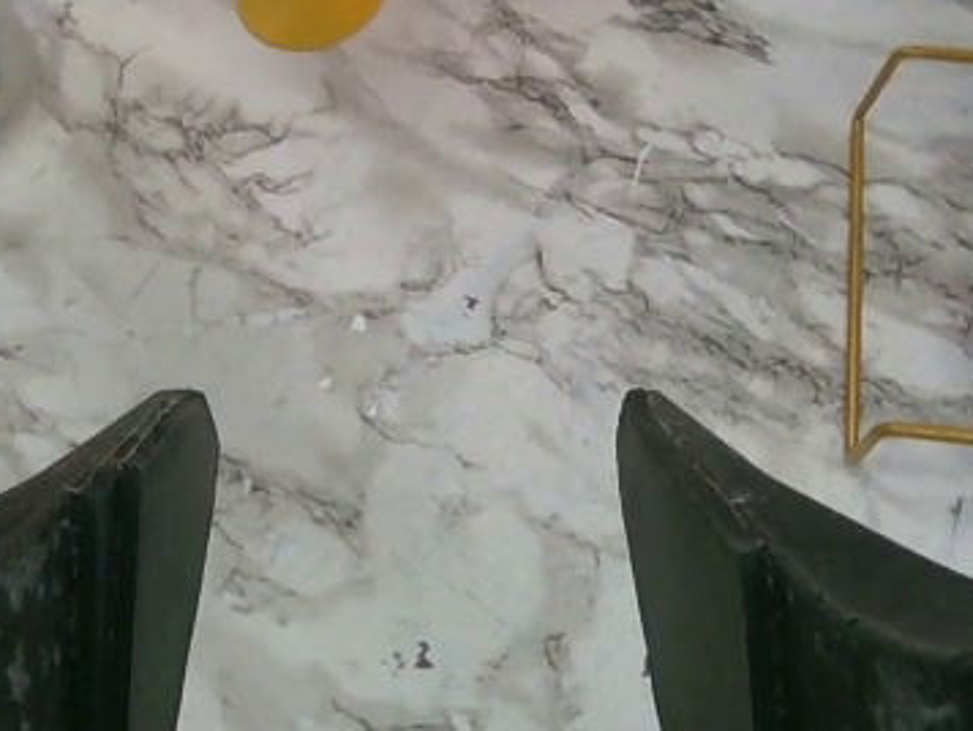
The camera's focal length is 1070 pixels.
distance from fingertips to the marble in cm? 30.3
